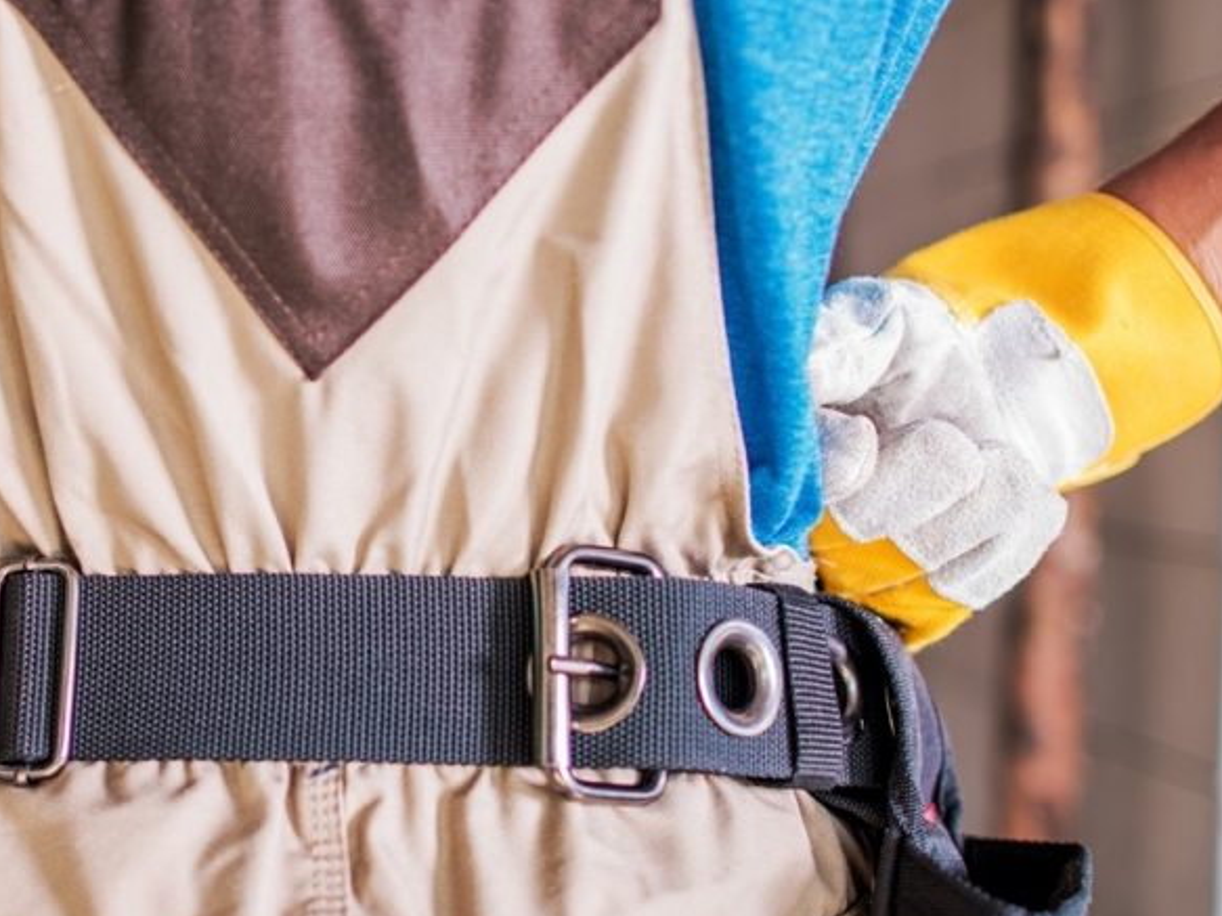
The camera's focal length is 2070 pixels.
Which sits closer to the camera, the yellow work glove @ (998, 399) or the spot at (221, 281), in this frame?

the spot at (221, 281)

Under 150 centimetres from the camera, the metal belt buckle @ (571, 667)? Answer yes or no.

yes

What distance is the glove cuff @ (1099, 309) from the camera at? Use cm.

approx. 72.9 centimetres

Given the belt loop @ (61, 673) and the spot at (1000, 286), return the one farther from the camera.

the spot at (1000, 286)

camera to the spot at (535, 254) distance pls
Use cm.

approx. 62.0 centimetres

So is the spot at (223, 409) further from the camera than 40 centimetres, would you say? Answer yes or no.

yes

How far apart are the yellow work glove @ (998, 399) and the belt loop @ (61, 673) in real space, point to point? Use cm.

approx. 34.4 centimetres

